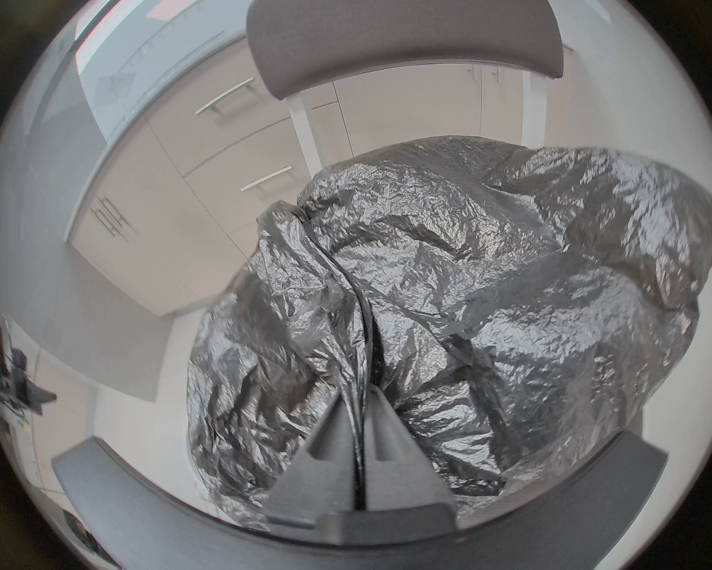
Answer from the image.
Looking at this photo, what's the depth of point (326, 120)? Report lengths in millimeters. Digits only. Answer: 340
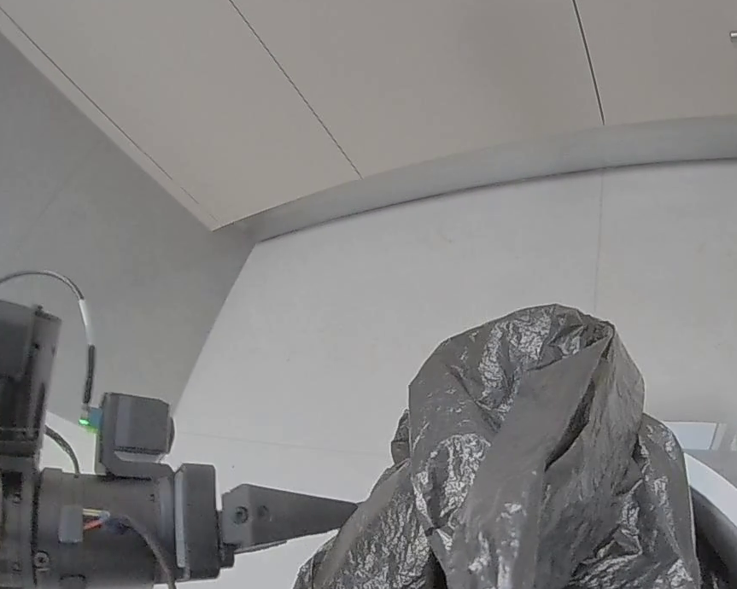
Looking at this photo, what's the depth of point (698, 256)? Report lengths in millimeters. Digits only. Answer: 436
